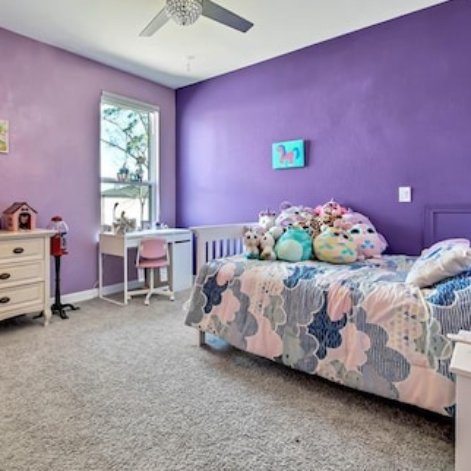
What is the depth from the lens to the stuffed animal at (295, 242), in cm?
252.0
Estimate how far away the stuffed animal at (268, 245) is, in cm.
253.3
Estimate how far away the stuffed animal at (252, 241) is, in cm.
257.0
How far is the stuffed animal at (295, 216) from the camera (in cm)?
301.4
